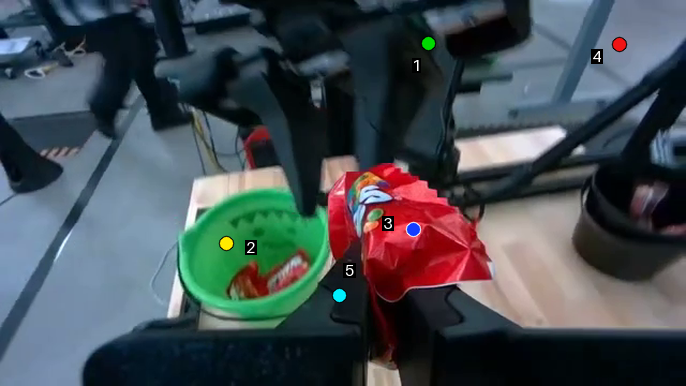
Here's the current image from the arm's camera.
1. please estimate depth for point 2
Approximately 45.1 centimeters
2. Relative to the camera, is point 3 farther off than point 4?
No
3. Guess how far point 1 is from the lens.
Approximately 16.0 centimeters
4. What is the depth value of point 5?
Approximately 7.0 centimeters
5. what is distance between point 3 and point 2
Approximately 40.7 centimeters
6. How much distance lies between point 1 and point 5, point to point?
Approximately 13.4 centimeters
